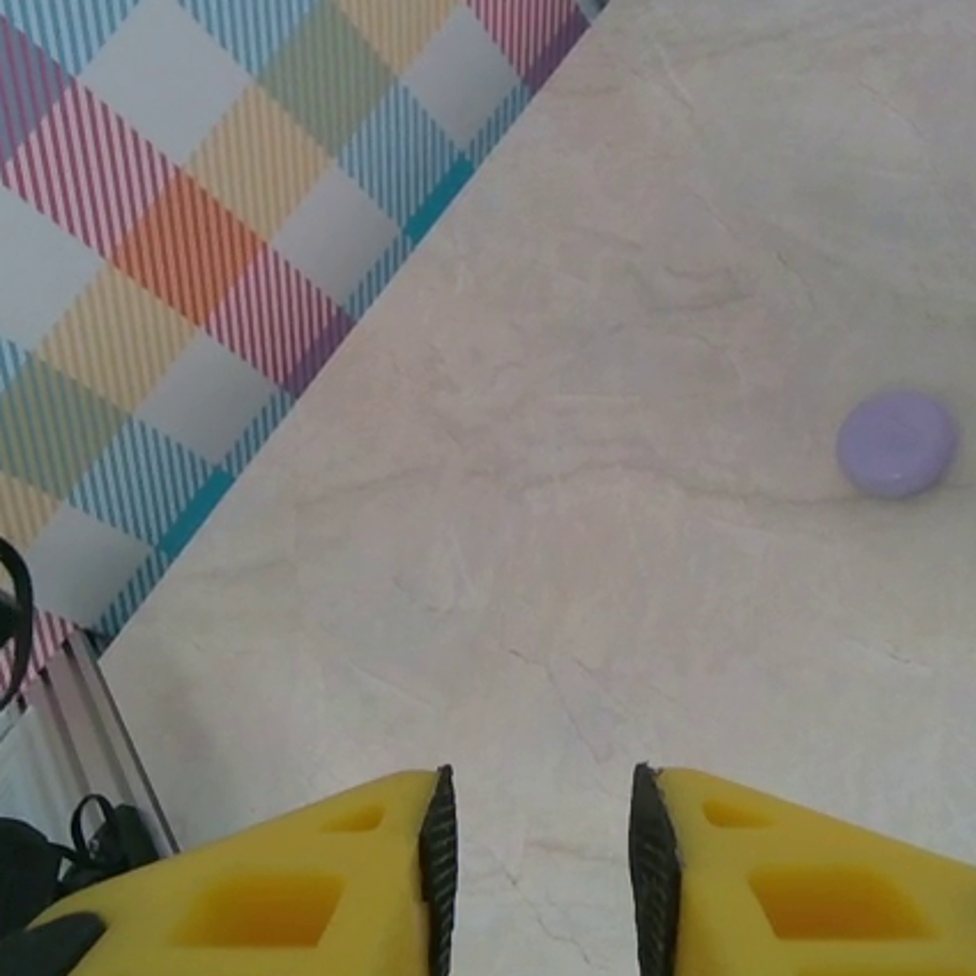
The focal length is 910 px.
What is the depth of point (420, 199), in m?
0.794
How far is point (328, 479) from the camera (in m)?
0.651
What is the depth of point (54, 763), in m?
0.671
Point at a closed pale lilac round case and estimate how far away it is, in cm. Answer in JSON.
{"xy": [901, 440], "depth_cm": 39.3}
